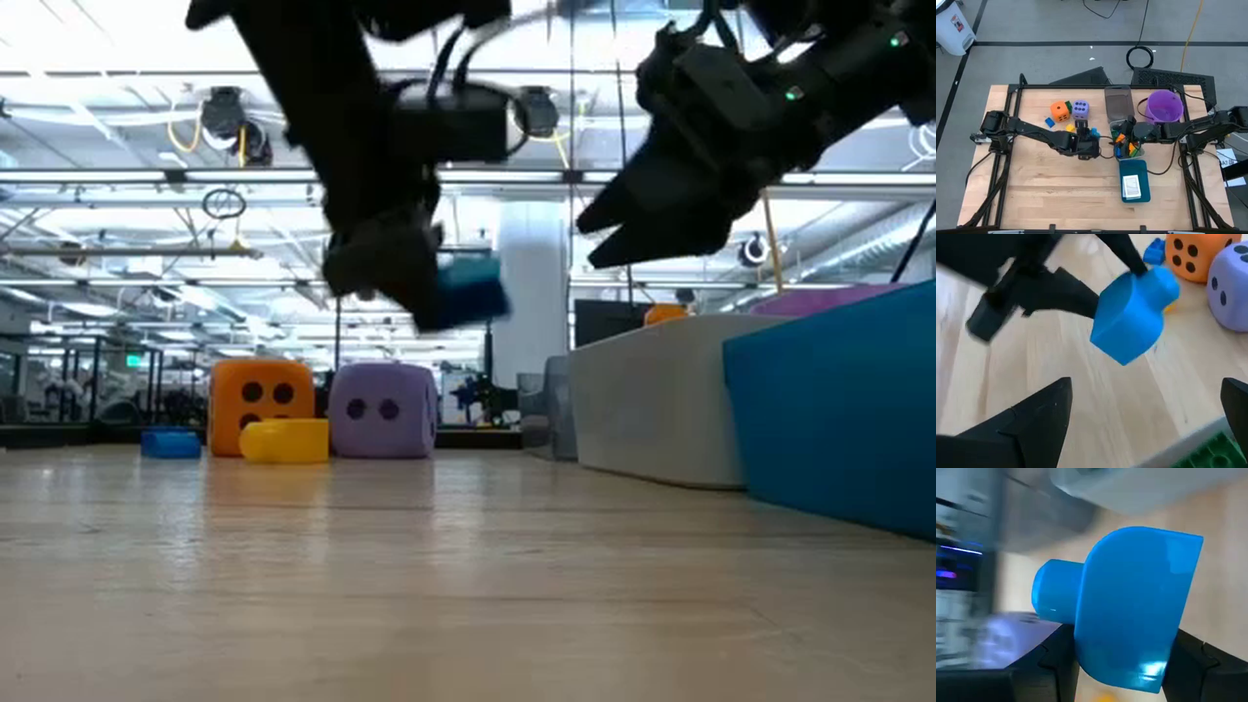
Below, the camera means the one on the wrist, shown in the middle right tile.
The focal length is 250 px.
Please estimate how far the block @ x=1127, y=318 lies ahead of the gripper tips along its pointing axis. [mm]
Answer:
55mm
